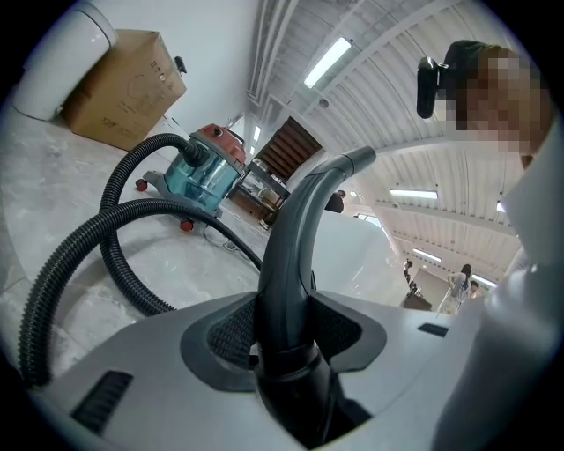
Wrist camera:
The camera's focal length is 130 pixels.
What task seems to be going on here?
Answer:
Handling a vacuum cleaner hose
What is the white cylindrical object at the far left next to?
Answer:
It is next to the cardboard box.
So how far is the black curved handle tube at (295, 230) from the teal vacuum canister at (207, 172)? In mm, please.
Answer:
They're about 529 mm apart.
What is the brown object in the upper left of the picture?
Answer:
A cardboard box
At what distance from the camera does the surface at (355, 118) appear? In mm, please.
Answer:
Depth: 2110 mm.
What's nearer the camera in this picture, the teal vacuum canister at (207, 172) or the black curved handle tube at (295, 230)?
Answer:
Going with the black curved handle tube.
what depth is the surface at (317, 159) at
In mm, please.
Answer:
Close to 3534 mm.
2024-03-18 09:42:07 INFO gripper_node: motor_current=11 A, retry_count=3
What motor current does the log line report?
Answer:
11 A
